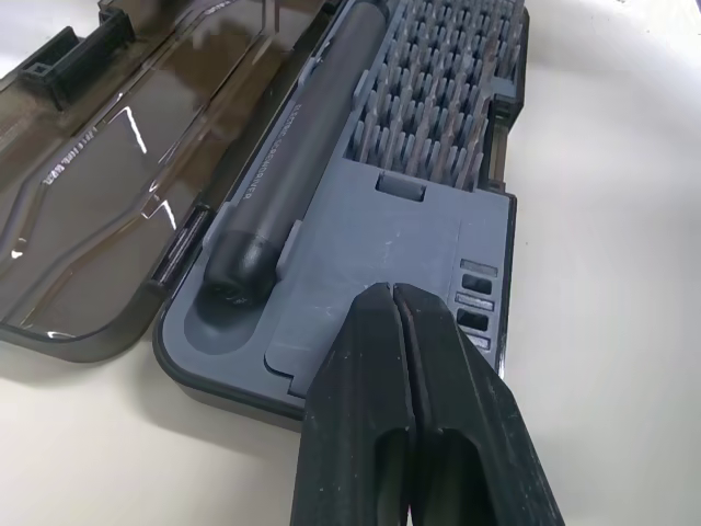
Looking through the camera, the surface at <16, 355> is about 96 mm away.
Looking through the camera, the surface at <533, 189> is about 139 mm away.
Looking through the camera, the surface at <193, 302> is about 93 mm away.
